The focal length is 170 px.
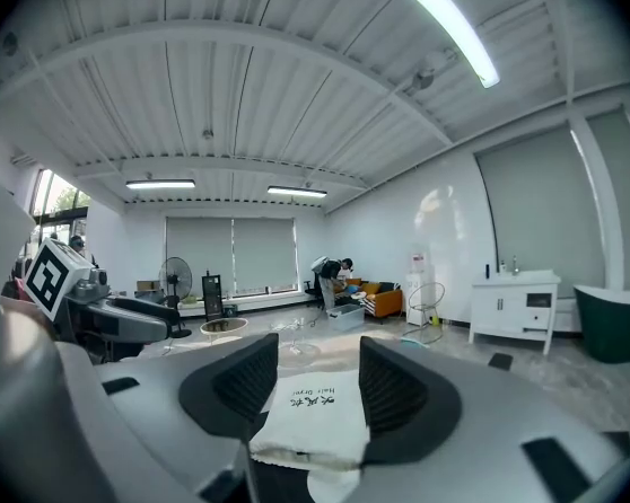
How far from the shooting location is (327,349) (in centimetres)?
204.7

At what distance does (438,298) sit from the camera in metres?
2.317

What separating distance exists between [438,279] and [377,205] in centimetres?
189.2

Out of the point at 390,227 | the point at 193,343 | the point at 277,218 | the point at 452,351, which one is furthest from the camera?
the point at 277,218

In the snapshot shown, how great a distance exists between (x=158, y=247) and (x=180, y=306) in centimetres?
152.5

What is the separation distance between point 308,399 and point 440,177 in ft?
10.341

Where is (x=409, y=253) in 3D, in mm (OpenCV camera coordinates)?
(1681, 25, 2818)

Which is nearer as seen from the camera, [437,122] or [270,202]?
[437,122]

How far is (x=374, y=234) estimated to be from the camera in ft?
11.692

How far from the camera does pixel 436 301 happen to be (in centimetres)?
234.6

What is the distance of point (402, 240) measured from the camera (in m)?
2.936

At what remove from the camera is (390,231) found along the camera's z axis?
3.183m

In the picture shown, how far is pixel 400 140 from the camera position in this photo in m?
2.124

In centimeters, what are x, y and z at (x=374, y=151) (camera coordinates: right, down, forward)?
(95.0, -161.4, 245.2)

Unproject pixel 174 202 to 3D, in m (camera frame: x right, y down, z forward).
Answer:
(-3.401, -1.208, 3.378)

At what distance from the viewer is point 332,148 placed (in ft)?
7.734

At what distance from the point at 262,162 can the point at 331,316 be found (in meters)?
2.790

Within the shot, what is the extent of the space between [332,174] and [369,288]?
2.373 meters

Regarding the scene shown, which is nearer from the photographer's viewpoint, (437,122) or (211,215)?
(437,122)

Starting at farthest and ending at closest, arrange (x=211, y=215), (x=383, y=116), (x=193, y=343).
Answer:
(x=211, y=215) > (x=193, y=343) > (x=383, y=116)

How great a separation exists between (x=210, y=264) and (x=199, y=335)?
1.891 metres

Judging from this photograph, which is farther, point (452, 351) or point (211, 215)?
point (211, 215)

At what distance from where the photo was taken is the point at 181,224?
3653mm
